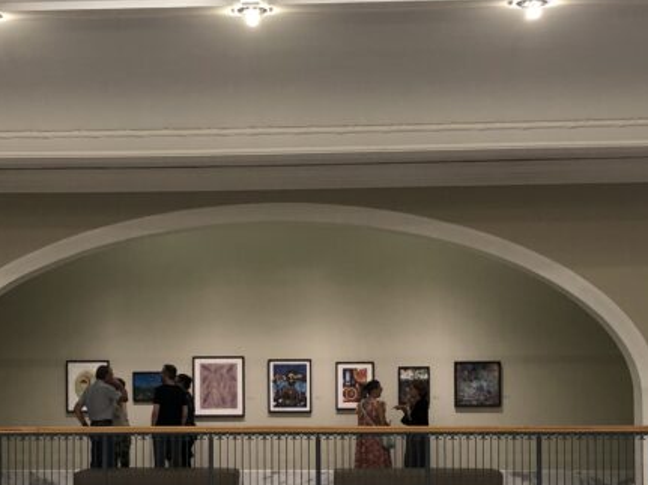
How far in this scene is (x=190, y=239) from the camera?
2068 cm

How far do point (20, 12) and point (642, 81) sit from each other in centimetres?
781

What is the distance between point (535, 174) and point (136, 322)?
7357 millimetres

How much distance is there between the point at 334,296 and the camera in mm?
20370

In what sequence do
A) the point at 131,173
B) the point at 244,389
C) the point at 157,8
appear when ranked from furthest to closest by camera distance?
1. the point at 244,389
2. the point at 131,173
3. the point at 157,8

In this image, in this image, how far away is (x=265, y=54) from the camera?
1520 cm

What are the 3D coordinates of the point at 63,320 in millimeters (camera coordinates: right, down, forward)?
(-4568, 1363, 20482)

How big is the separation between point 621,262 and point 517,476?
154 inches

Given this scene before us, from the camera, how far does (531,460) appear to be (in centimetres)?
1893

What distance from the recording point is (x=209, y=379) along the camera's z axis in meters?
19.9

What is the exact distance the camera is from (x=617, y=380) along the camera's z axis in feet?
67.6

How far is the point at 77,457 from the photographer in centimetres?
1819

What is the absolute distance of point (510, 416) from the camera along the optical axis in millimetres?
20329

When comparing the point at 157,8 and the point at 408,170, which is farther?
the point at 408,170

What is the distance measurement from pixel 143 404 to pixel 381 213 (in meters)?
5.59

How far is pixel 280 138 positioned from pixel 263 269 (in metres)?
5.14

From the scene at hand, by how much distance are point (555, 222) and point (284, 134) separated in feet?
14.9

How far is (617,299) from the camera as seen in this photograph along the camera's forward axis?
17.7 meters

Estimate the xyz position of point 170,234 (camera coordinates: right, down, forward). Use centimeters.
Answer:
(-268, -13, 2058)

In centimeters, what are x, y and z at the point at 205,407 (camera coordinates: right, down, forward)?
(-200, 278, 1970)

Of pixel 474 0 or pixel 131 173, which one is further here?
pixel 131 173

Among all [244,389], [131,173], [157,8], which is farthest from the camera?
[244,389]

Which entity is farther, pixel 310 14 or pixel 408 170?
pixel 408 170
